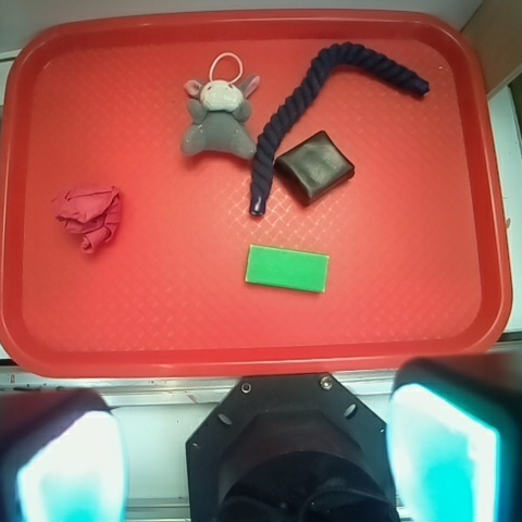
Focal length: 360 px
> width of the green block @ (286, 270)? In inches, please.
Approximately 1.3 in.
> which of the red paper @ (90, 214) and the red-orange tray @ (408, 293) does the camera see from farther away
The red-orange tray.
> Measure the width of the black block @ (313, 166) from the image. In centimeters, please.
Approximately 4.7 cm.
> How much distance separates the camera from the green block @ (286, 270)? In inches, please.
Approximately 12.0 in.
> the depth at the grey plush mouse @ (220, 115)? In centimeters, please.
Approximately 29.8 cm.
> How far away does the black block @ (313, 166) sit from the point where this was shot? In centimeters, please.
Approximately 30.5 cm.
